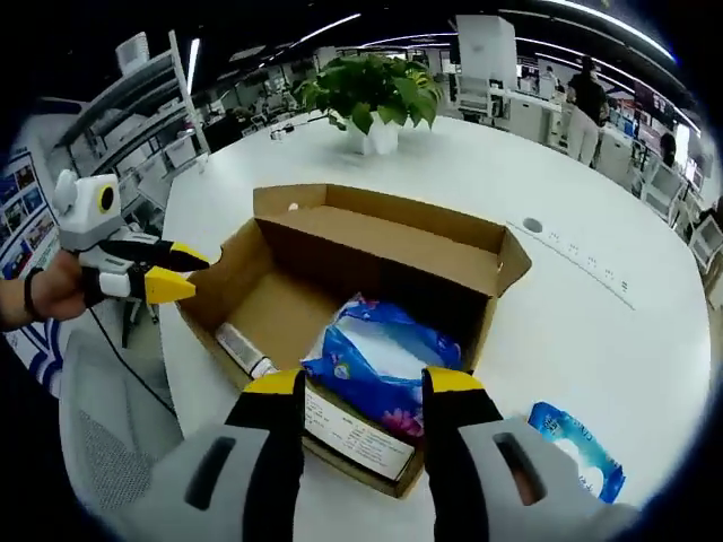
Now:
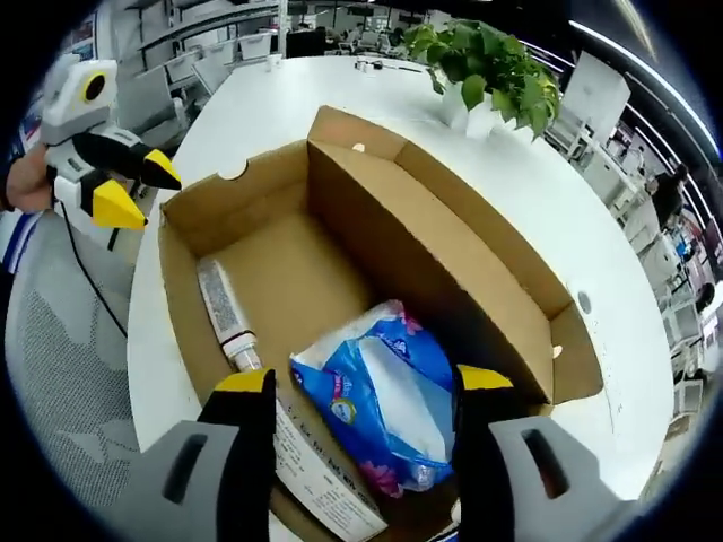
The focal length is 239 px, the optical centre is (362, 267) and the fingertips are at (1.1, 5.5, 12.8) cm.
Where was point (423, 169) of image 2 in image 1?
[349, 200]
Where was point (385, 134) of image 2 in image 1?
[308, 188]
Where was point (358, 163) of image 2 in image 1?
[297, 218]
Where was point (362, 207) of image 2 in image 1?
[314, 246]
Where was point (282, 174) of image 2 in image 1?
[249, 246]
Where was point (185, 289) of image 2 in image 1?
[216, 348]
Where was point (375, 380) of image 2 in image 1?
[356, 343]
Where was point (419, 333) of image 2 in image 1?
[378, 305]
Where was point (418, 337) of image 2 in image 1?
[378, 308]
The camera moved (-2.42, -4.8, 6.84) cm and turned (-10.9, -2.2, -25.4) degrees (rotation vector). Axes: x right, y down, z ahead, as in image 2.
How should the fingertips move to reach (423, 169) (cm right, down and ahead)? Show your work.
In image 1: (349, 200)
Lens distortion: too large to triangulate
Depth ~ 28.7 cm
Right of the camera ~ 7.9 cm
Down from the camera ~ -12.7 cm
From the fingertips = (right, down, depth) - fingertips = (7.9, -12.7, 28.7) - (1.1, 5.5, 12.8) = (6.8, -18.2, 15.9) cm
Would the fingertips close on that exact spot? no
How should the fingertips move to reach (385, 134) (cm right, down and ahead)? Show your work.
In image 1: (308, 188)
Lens distortion: too large to triangulate
Depth ~ 26.5 cm
Right of the camera ~ 2.9 cm
Down from the camera ~ -16.5 cm
From the fingertips = (right, down, depth) - fingertips = (2.9, -16.5, 26.5) - (1.1, 5.5, 12.8) = (1.8, -22.0, 13.7) cm
Would the fingertips close on that exact spot? no
